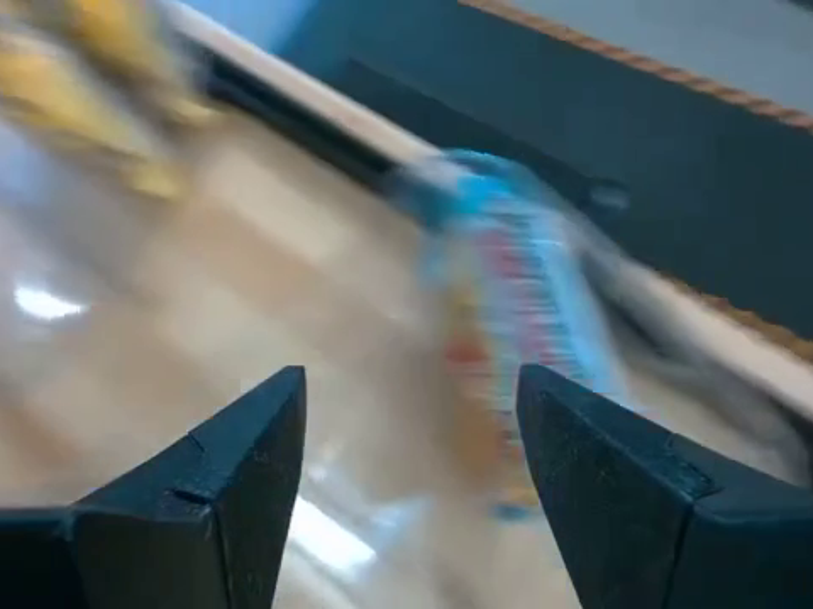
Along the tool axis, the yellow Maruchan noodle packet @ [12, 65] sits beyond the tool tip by 19 centimetres.
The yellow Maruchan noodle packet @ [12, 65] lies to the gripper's left.
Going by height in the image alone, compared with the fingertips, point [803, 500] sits lower.
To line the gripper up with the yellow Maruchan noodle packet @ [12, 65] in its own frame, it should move 18 centimetres to the left and 7 centimetres up.
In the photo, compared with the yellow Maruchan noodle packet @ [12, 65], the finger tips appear lower.
